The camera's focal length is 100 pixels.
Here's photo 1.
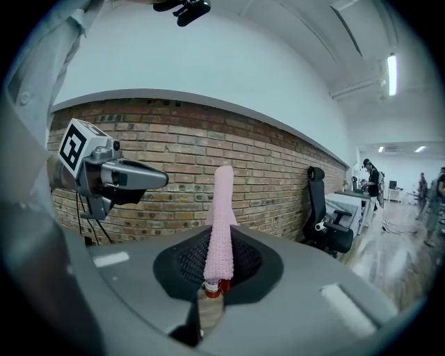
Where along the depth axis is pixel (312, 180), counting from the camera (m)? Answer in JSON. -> {"answer_m": 0.960}
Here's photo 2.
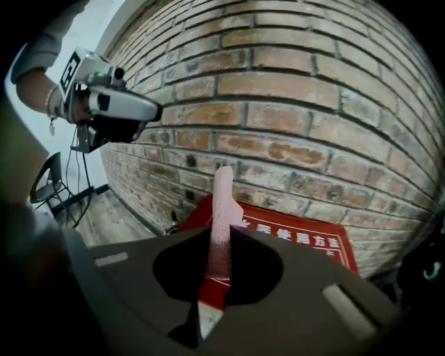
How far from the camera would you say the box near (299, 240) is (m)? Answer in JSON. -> {"answer_m": 0.147}
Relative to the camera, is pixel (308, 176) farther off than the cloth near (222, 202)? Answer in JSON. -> {"answer": true}
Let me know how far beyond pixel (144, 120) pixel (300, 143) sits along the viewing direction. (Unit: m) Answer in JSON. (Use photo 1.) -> {"answer_m": 0.508}
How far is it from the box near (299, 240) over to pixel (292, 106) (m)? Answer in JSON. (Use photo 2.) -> {"answer_m": 0.241}
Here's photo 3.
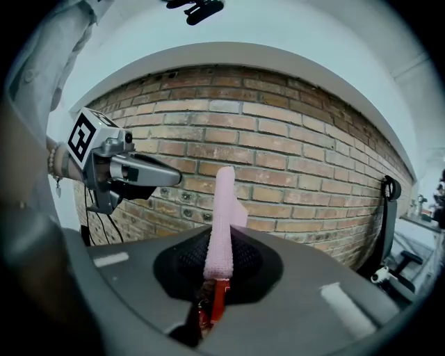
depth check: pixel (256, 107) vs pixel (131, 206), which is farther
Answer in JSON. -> {"answer": "pixel (131, 206)"}
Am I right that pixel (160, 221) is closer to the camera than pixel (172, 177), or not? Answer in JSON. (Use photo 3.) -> {"answer": false}
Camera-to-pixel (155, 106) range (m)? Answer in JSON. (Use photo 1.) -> {"answer_m": 0.530}
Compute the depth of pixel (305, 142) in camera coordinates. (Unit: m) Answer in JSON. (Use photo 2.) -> {"answer_m": 0.161}
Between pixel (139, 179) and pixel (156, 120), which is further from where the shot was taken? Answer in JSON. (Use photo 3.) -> {"answer": "pixel (156, 120)"}
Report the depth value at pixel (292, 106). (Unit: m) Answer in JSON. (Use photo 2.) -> {"answer_m": 0.148}
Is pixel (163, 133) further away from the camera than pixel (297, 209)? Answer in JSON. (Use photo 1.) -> {"answer": false}
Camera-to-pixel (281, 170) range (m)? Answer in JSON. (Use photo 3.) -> {"answer_m": 0.344}
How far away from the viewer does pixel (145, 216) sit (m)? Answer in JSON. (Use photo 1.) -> {"answer_m": 0.540}
